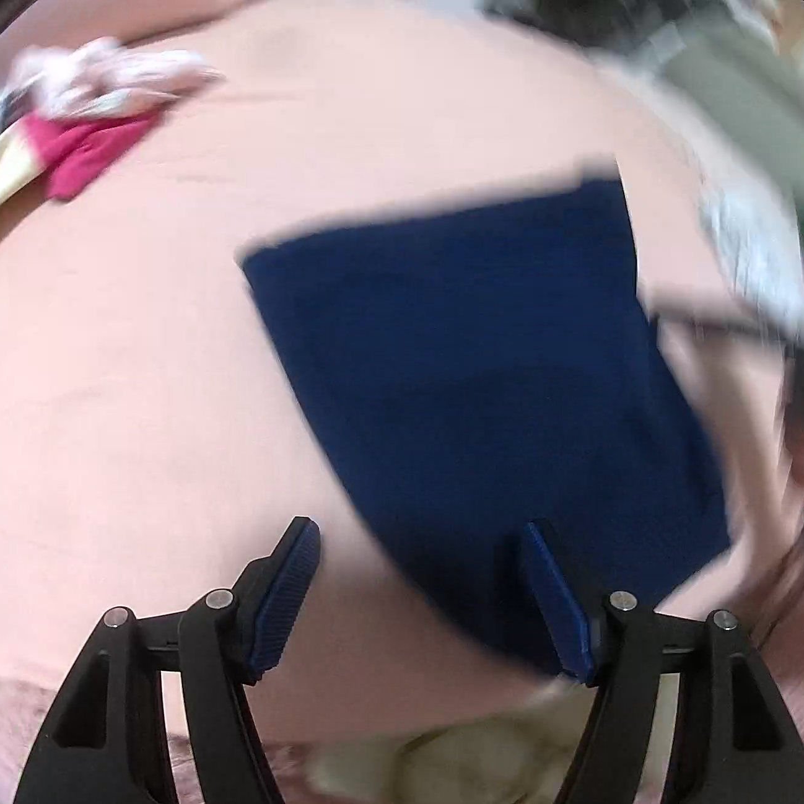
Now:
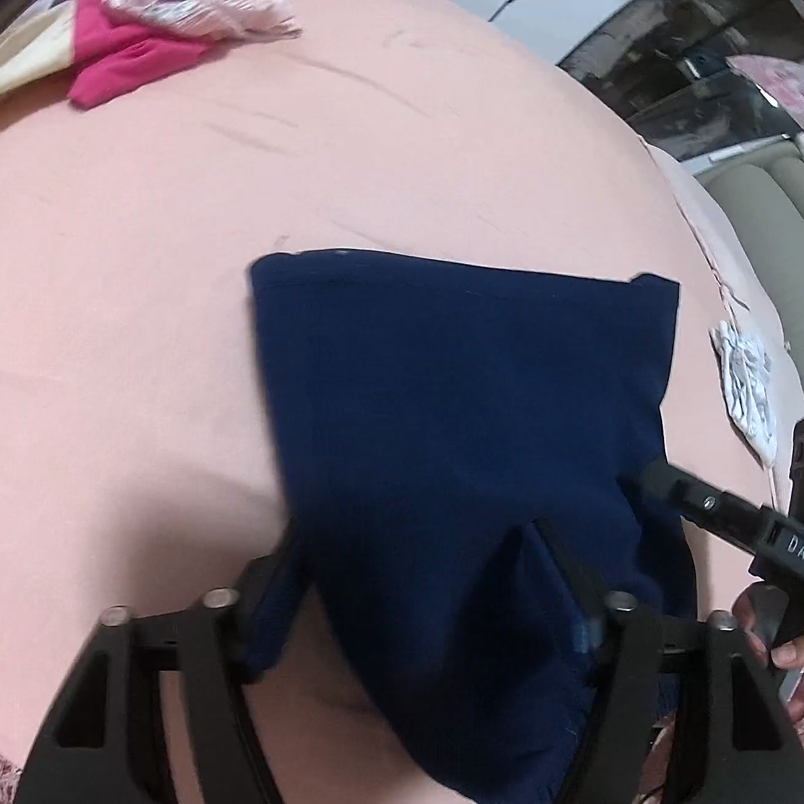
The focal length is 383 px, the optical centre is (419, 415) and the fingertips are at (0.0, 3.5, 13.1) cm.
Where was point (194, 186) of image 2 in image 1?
[176, 222]
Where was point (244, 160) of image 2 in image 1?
[210, 191]
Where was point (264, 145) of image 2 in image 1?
[223, 175]
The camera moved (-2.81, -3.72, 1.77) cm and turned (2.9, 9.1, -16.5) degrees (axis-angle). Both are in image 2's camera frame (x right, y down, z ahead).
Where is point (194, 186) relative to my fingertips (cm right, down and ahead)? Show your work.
Match in image 1: (176, 222)
Lens distortion: too large to triangulate
Depth ≈ 11.2 cm
Right of the camera ≈ -9.0 cm
Down from the camera ≈ -9.2 cm
Offset = (right, down, depth) - fingertips = (-9.0, -9.2, 11.2) - (0.0, 3.5, 13.1) = (-9.0, -12.7, -1.9) cm
If I closed now, would that point be between the fingertips? no
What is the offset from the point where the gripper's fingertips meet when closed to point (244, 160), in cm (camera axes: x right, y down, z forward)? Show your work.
Match in image 1: (210, 191)
Lens distortion: too large to triangulate
Depth ≈ 12.6 cm
Right of the camera ≈ -7.7 cm
Down from the camera ≈ -11.1 cm
Offset = (right, down, depth) - fingertips = (-7.7, -11.1, 12.6) - (0.0, 3.5, 13.1) = (-7.7, -14.6, -0.5) cm
If I closed now, would that point be between the fingertips? no
